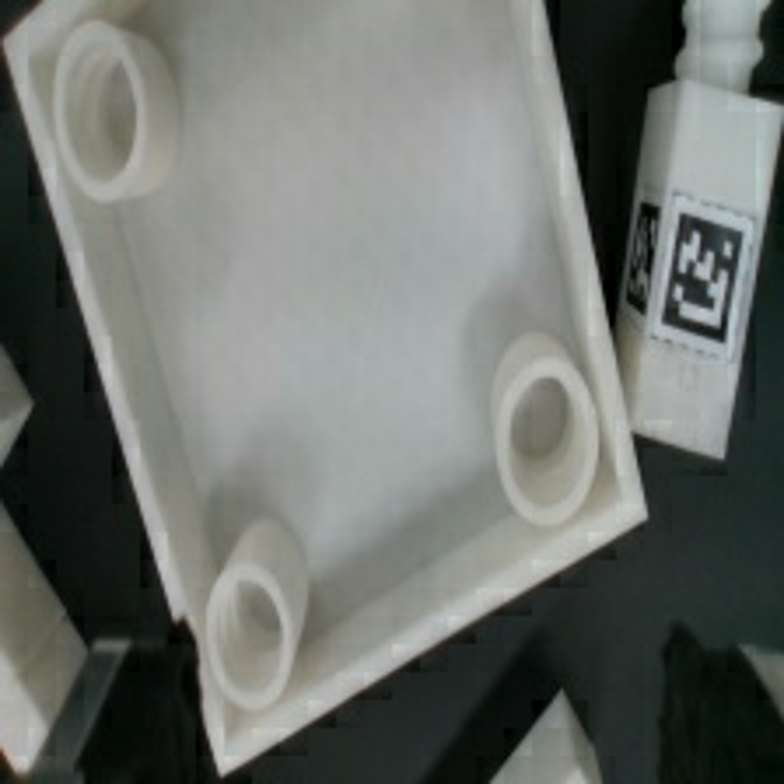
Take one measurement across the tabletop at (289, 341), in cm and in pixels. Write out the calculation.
Real size ≈ 17.0 cm
Edges: (106, 396), (592, 252)
Apparent size = sqrt((592 - 106)^2 + (396 - 252)^2) = 507 px
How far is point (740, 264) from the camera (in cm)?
17.0
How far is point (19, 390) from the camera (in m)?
0.230
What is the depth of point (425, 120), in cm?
20.1
